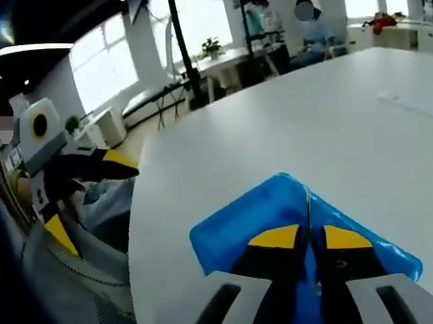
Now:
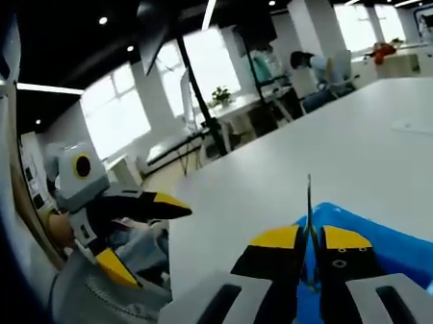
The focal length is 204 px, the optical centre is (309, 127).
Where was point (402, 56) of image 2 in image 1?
[402, 29]
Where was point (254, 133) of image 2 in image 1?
[240, 87]
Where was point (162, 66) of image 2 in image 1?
[152, 17]
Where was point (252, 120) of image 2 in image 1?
[240, 74]
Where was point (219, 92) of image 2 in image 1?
[209, 44]
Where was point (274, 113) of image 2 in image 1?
[263, 69]
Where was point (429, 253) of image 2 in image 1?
[399, 261]
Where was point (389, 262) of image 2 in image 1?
hidden
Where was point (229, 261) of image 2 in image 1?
[185, 226]
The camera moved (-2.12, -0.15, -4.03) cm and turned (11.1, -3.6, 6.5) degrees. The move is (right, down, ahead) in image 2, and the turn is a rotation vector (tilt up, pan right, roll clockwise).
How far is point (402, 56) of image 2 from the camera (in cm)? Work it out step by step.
Match in image 1: (402, 29)
Lens distortion: too large to triangulate
Estimated depth: about 255.4 cm
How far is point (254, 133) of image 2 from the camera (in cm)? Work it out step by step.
Match in image 1: (240, 87)
Lens distortion: small
With the camera's turn undone = (240, 87) rotated by (-11.1, 3.6, -6.5) degrees = (253, 134)
Disparity in x = 253 - 254 = -1 px, too small to triangulate
Estimated depth: about 287.1 cm
